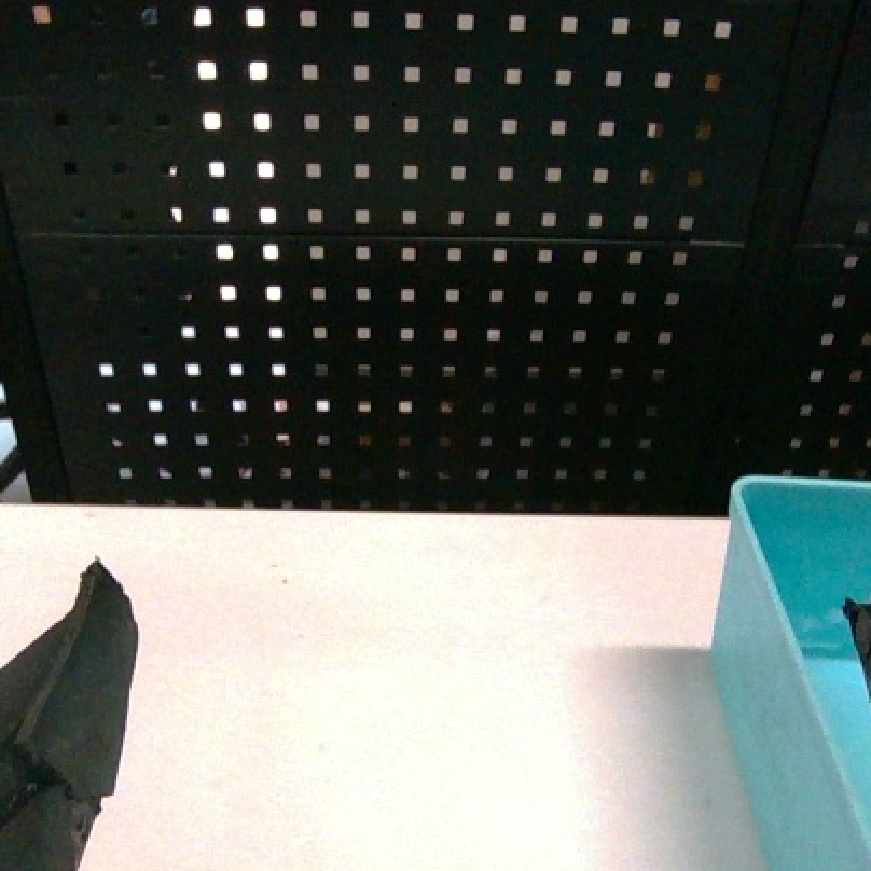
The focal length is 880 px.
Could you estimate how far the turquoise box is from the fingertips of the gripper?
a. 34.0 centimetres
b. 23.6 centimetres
b.
